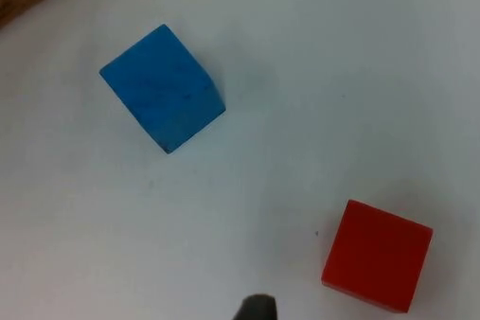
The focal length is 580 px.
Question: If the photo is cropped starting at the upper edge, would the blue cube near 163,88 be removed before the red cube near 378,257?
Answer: yes

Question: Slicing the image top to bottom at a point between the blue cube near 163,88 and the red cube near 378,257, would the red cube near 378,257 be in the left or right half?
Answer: right

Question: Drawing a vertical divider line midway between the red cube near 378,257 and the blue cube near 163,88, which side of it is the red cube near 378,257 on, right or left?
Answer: right

